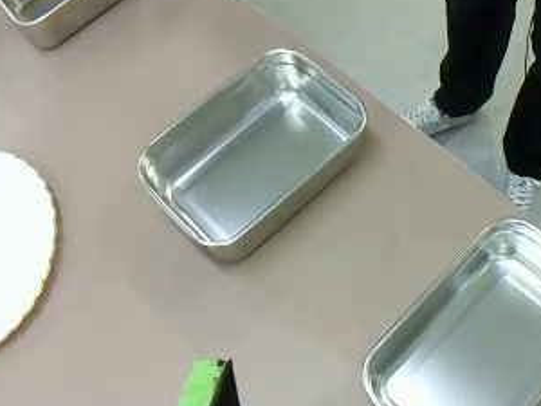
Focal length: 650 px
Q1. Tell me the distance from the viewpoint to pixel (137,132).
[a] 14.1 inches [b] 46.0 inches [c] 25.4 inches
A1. c

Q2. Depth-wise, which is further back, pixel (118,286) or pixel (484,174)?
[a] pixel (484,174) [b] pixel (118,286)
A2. a

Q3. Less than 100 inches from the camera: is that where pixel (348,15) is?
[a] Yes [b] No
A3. a

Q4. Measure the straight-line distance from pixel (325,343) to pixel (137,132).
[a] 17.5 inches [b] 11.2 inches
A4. b

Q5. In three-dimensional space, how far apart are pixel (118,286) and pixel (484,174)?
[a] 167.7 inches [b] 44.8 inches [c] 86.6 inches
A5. b

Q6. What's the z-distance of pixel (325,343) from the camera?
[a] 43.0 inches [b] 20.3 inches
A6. b

